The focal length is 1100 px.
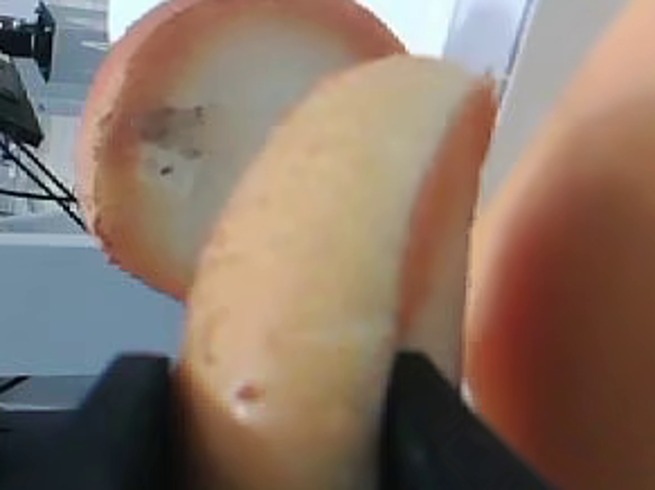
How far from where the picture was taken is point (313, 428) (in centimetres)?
10.0

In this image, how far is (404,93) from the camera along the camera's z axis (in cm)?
12.4

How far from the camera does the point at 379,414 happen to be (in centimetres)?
10.5

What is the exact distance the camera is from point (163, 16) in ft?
0.895

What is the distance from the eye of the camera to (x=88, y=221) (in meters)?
0.289

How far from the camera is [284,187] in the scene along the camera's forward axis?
0.113 m

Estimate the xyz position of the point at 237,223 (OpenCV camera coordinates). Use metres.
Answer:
(-0.009, -0.002, 0.114)

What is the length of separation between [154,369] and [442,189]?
37 millimetres

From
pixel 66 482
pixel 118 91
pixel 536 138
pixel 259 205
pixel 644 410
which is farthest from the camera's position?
pixel 118 91

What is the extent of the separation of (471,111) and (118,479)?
6.2cm

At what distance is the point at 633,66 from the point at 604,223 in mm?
23

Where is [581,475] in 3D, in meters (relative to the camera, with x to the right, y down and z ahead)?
(0.038, 0.034, 0.167)

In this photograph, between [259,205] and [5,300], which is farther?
[5,300]

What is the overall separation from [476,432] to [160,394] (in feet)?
0.100

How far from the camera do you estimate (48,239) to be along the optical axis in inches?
38.44

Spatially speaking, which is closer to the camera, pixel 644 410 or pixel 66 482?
pixel 66 482

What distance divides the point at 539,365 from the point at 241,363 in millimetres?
86

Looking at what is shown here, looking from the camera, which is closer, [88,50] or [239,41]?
[239,41]

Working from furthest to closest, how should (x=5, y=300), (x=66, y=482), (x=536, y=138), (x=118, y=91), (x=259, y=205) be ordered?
1. (x=5, y=300)
2. (x=118, y=91)
3. (x=536, y=138)
4. (x=259, y=205)
5. (x=66, y=482)

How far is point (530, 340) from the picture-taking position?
17.9 cm

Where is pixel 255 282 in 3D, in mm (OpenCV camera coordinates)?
(-7, 4, 106)

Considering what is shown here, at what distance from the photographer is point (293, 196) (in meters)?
0.112

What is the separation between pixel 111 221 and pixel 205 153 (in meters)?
0.031
